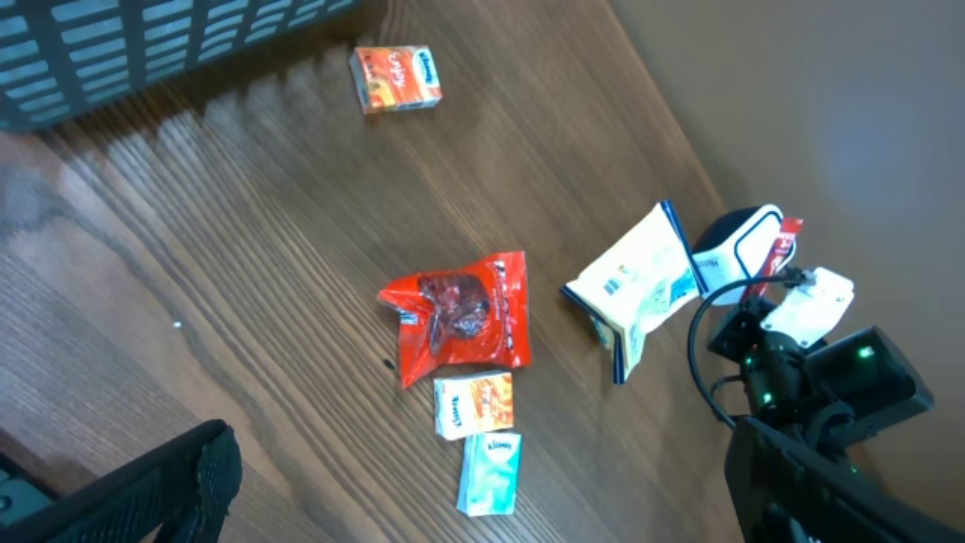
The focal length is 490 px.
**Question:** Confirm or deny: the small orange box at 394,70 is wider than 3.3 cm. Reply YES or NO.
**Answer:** YES.

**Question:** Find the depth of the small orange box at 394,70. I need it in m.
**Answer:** Approximately 0.436 m.

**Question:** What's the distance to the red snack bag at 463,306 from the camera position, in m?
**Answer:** Approximately 0.426 m.

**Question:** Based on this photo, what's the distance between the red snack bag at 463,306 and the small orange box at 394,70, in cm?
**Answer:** Approximately 22.0 cm.

